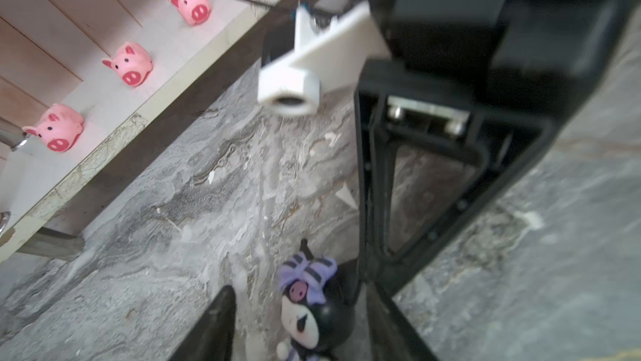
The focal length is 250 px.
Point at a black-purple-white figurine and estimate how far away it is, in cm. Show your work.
Pixel: (319, 285)
Edge pixels: (281, 304), (354, 307)
Size in pixels = √((354 − 281)² + (307 − 304)²) = 73 px
True size ≈ 3.2 cm
Depth = focal length × true size ÷ size in pixels = 250 × 3.2 ÷ 73 = 11.0 cm
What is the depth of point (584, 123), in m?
0.128
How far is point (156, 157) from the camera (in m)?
0.278
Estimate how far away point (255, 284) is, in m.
0.159
